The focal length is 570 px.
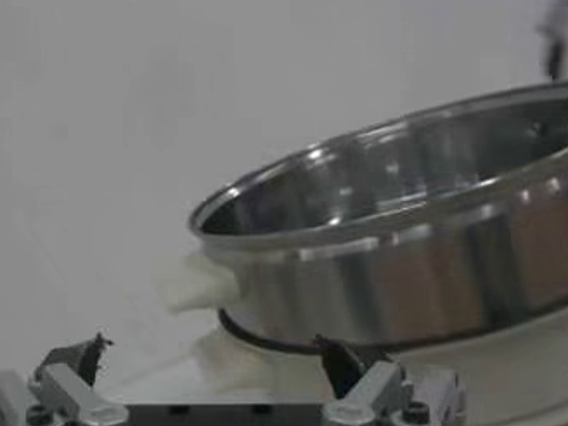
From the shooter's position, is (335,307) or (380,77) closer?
(335,307)

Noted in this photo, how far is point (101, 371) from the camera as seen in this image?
672 mm

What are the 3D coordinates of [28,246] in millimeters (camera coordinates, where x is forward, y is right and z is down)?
(614, -292, 39)

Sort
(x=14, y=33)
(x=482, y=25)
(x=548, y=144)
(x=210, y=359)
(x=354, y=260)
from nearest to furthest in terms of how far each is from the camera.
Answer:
(x=354, y=260) < (x=210, y=359) < (x=548, y=144) < (x=14, y=33) < (x=482, y=25)

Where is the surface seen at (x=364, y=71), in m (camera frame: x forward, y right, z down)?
(0.724, 0.094, -0.172)

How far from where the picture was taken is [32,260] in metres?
0.618

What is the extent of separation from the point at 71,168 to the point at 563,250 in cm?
49.0

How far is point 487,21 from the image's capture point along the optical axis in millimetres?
773

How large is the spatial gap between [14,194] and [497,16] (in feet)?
2.084

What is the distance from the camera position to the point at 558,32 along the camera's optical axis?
21.80 inches

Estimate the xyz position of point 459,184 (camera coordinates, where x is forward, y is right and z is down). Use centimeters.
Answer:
(50.9, 14.3, -2.4)

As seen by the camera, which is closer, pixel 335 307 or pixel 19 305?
pixel 335 307

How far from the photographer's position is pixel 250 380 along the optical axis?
374mm

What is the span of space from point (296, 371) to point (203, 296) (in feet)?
0.244

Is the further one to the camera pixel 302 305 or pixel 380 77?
pixel 380 77

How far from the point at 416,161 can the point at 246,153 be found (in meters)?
0.236

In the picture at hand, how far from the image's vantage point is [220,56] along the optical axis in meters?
0.657

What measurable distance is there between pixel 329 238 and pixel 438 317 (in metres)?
0.069

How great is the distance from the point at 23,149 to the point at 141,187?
0.140m

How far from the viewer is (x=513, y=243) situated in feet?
1.004

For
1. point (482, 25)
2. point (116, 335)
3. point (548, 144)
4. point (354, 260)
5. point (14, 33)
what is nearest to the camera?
point (354, 260)

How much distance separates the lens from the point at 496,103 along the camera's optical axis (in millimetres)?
488

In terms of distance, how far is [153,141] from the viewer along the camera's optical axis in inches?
25.43
